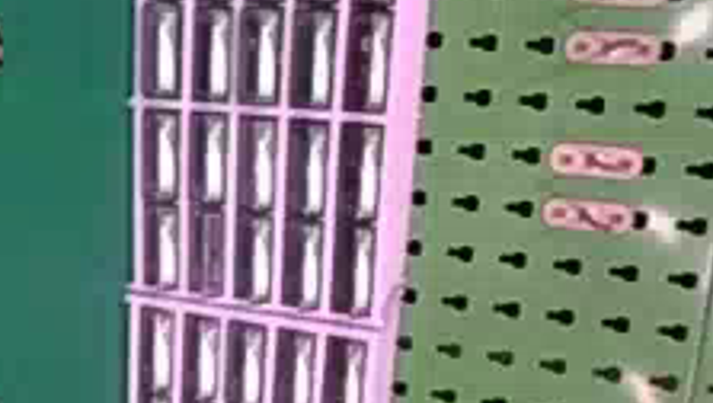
Measured from the camera, the farther of point 685,222 and point 158,190 is point 685,222.
From the viewpoint of this photo, point 209,190 is 56.0 cm away.
Between point 685,222 and point 164,78, the distance is 48.1 cm.
Measured from the camera, the closer of point 126,260 and point 1,158 is point 1,158.
The distance separating point 1,158 and point 158,190 is roughly 15.0 cm.
From where the picture was taken, point 164,78 is about 55.2 cm away.
Point 126,260 and point 94,164 are 9.9 cm apart.
Point 94,164 appears at a camera distance of 52.9 cm.
